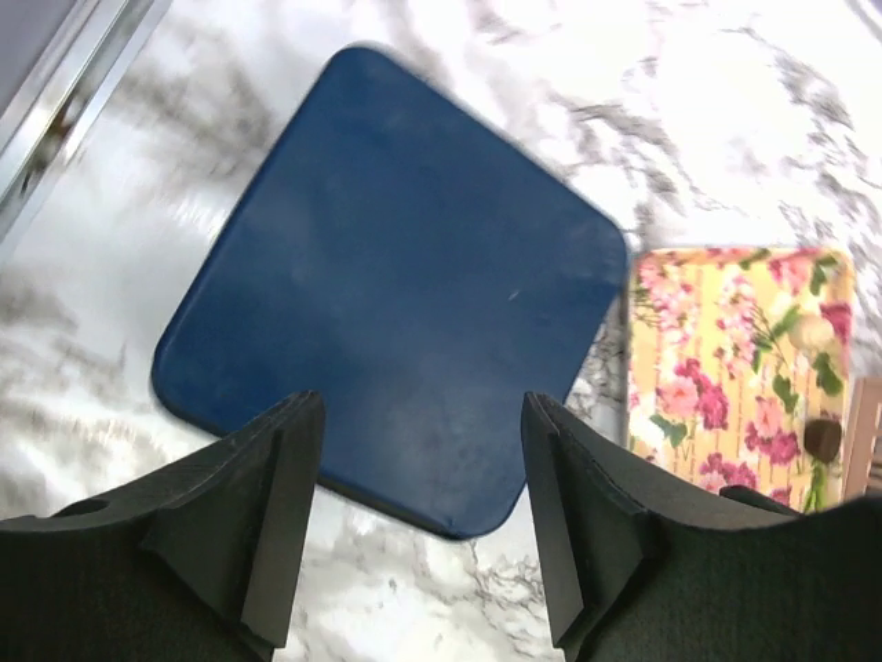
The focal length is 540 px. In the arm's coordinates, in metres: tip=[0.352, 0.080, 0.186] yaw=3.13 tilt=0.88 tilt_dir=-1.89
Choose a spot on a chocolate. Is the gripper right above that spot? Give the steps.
Chocolate: at (822, 440)
Spot straight below the gripper: (353, 369)
Gap right in the image ~ 0.382 m
Gap up in the image ~ -0.076 m
Image right, in the arm's axes = (cos(yaw), sin(yaw)) = (cos(3.13), sin(3.13)) = (-1.000, 0.012)
Image up, in the arm's axes = (-sin(yaw), cos(yaw)) = (-0.012, -1.000)
Move = gap right * image right + gap up * image up = 0.382 * (-1.000, 0.012) + (-0.076) * (-0.012, -1.000) = (-0.381, 0.081) m
Target = tip + move = (0.352, 0.080) + (-0.381, 0.081) = (-0.029, 0.161) m
Length of the move = sqrt((-0.381)**2 + 0.081**2) = 0.390 m
Lined up (within 0.02 m)? 0.390 >= 0.02, so no
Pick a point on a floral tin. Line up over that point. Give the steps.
Floral tin: at (739, 330)
Spot straight below the gripper: (353, 369)
Gap right in the image ~ 0.302 m
Gap up in the image ~ 0.013 m
Image right, in the arm's axes = (cos(yaw), sin(yaw)) = (cos(3.13), sin(3.13)) = (-1.000, 0.012)
Image up, in the arm's axes = (-sin(yaw), cos(yaw)) = (-0.012, -1.000)
Move = gap right * image right + gap up * image up = 0.302 * (-1.000, 0.012) + 0.013 * (-0.012, -1.000) = (-0.302, -0.009) m
Target = tip + move = (0.352, 0.080) + (-0.302, -0.009) = (0.050, 0.071) m
Length of the move = sqrt((-0.302)**2 + (-0.009)**2) = 0.302 m
Lined up before moving (within 0.02 m)? 0.302 >= 0.02, so no
